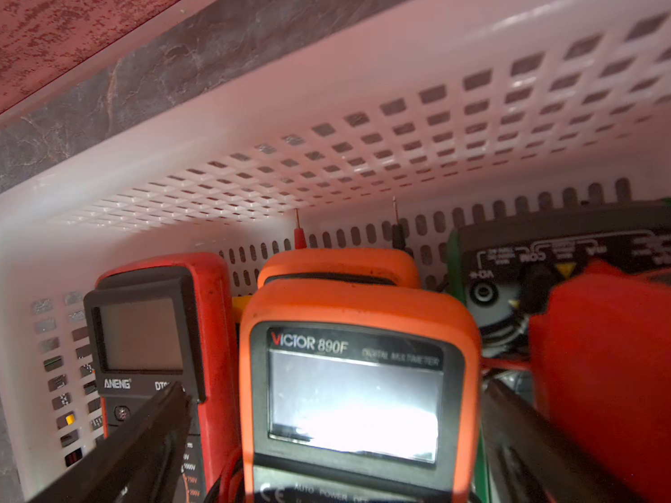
Prompt: What's the distance from the claw tips to the orange multimeter seen at (359,383)?
Response: about 1.2 centimetres

